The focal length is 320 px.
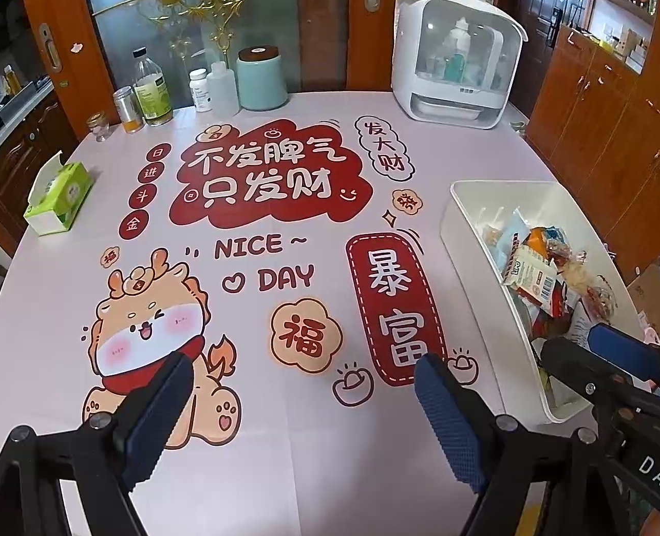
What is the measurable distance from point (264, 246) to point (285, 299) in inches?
3.40

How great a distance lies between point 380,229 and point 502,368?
247 millimetres

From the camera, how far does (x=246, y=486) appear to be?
0.250 meters

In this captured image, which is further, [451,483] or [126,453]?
[451,483]

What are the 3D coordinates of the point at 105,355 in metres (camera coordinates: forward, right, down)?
(0.310, -0.278, 0.109)

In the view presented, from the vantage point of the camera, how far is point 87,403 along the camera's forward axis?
0.271 metres

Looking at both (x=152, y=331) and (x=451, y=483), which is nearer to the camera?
(x=451, y=483)

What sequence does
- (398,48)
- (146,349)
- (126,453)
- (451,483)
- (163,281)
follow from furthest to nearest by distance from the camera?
(398,48), (163,281), (146,349), (451,483), (126,453)

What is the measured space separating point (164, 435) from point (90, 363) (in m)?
0.341

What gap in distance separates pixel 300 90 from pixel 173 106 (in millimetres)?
329

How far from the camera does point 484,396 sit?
311 millimetres

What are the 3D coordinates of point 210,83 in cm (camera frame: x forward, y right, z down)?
(54.6, -24.0, -38.9)

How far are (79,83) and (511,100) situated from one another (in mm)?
3352

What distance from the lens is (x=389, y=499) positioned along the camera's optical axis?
0.249 metres

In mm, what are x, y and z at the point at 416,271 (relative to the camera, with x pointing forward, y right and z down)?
(403, 114, 4)

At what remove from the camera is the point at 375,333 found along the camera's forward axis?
35.3cm

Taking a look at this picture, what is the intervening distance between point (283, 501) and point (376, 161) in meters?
0.516

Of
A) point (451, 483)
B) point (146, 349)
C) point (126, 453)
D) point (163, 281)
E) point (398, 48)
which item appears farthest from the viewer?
point (398, 48)

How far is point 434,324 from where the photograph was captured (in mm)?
362

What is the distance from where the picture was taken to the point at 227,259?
40.0 cm

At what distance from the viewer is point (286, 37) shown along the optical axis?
60.5 cm

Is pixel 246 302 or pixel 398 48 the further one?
pixel 398 48

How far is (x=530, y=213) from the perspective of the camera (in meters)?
0.454
